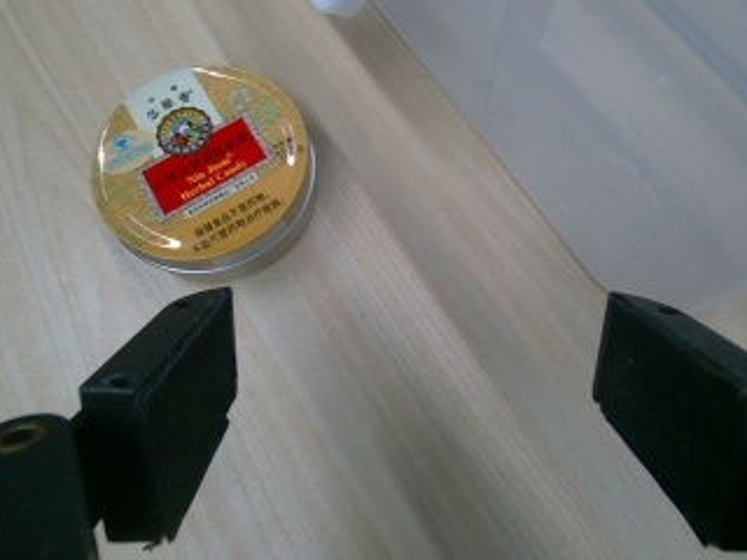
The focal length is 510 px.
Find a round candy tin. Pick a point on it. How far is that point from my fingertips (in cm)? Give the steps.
Where the fingertips would meet: pixel (405, 309), depth ~ 11.2 cm
Round candy tin: pixel (204, 169), depth ~ 15.8 cm
Forward = object depth - fingertip depth = 15.8 - 11.2 = 4.6 cm
Right of the fingertips ~ -5.9 cm
Down from the fingertips ~ -4.1 cm
Distance = sqrt(forward**2 + right**2 + down**2) = sqrt(4.6**2 + (-5.9)**2 + (-4.1)**2) = 8.5 cm
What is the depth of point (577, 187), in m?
0.175
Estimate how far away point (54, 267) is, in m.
0.177
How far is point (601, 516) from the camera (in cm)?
14.6
